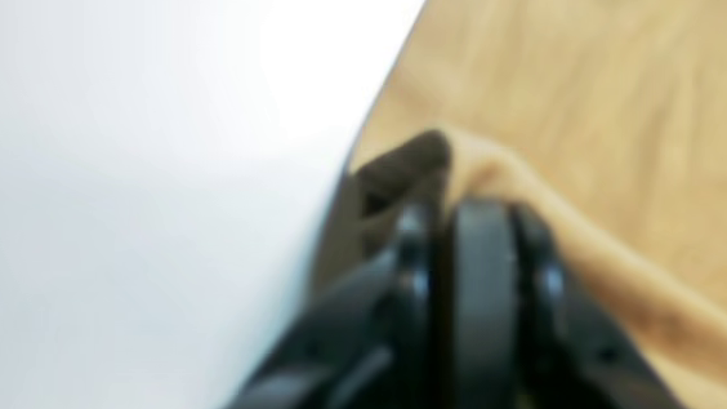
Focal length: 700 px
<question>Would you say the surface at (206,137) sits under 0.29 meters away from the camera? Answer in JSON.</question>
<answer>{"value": true}</answer>
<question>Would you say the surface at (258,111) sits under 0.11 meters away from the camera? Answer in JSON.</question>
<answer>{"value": false}</answer>
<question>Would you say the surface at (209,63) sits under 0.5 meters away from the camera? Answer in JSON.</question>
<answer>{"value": true}</answer>
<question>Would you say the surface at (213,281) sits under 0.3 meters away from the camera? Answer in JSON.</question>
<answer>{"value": true}</answer>
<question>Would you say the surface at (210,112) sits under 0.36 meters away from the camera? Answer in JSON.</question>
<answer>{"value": true}</answer>
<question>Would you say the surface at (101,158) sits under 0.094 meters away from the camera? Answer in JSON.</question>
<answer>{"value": false}</answer>
